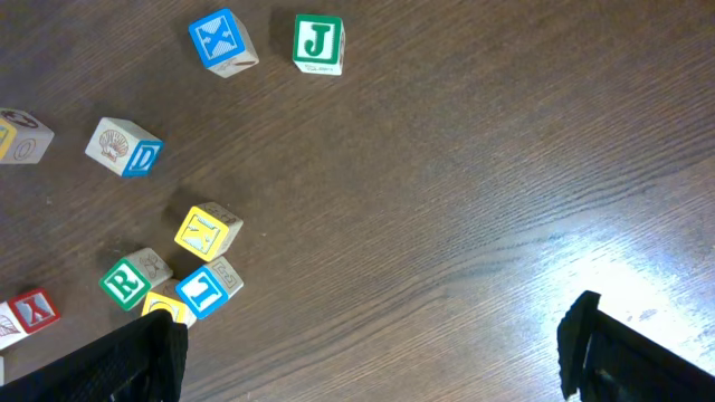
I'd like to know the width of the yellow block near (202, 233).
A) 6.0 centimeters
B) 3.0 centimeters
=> B
